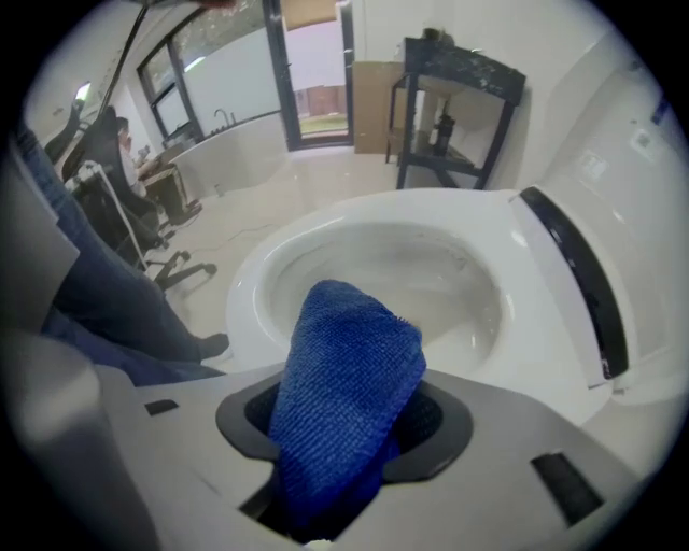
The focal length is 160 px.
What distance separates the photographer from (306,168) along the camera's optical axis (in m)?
1.469

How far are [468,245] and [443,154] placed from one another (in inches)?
33.06

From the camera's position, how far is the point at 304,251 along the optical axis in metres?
0.241

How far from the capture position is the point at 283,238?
23.0cm

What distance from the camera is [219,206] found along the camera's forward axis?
1.245 metres

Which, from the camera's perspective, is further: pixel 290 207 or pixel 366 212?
pixel 290 207

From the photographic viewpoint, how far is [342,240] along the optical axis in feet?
0.823

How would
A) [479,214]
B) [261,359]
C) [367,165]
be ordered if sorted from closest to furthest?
[261,359]
[479,214]
[367,165]

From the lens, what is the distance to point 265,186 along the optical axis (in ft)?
4.344

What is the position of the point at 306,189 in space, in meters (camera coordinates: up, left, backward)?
(0.692, 0.320, -1.209)

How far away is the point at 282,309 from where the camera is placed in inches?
8.70

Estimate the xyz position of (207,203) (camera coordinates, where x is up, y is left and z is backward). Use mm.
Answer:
(750, 1453, -1320)

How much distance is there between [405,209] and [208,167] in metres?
2.011

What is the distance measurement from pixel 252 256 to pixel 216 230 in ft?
3.958

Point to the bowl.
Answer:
[421,269]

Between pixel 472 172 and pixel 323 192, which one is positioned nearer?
pixel 472 172

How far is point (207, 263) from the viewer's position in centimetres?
84.7

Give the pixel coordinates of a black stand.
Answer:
(458,97)

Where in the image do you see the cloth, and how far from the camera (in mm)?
(346, 386), 59 mm

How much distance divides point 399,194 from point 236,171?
1738 millimetres

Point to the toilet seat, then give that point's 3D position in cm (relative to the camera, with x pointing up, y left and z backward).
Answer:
[253,273], at (0.2, 12.3, -20.0)
